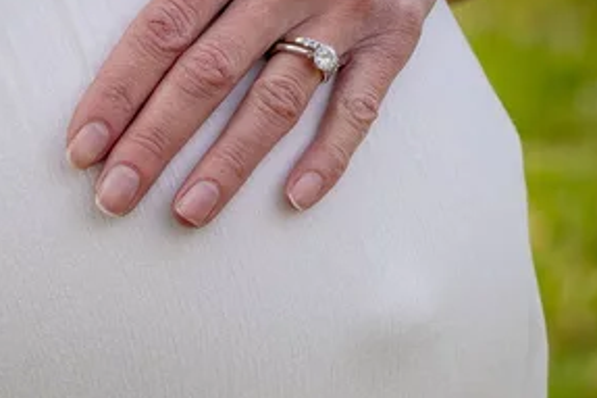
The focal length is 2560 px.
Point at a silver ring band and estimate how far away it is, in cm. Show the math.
Position in the image: (310, 53)
Edges: (277, 40), (340, 65)
Size in the image = sqrt((340 - 277)^2 + (65 - 40)^2) = 68 px
Physical size: about 2.3 cm
Distance = focal length * physical size / size in the image = 2560 * 2.3 / 68 = 86.6 cm
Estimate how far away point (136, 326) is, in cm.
83.1
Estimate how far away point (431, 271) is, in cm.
87.4
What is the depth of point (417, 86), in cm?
90.2
